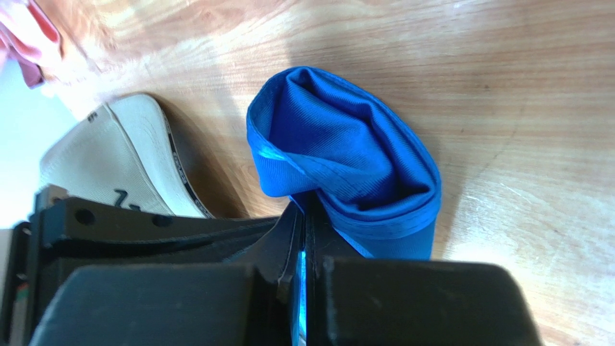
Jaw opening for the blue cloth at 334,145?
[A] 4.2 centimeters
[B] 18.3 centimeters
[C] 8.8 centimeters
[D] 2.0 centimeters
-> A
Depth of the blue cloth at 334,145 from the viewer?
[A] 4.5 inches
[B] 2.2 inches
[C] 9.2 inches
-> A
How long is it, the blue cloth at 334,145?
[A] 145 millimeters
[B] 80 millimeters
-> B
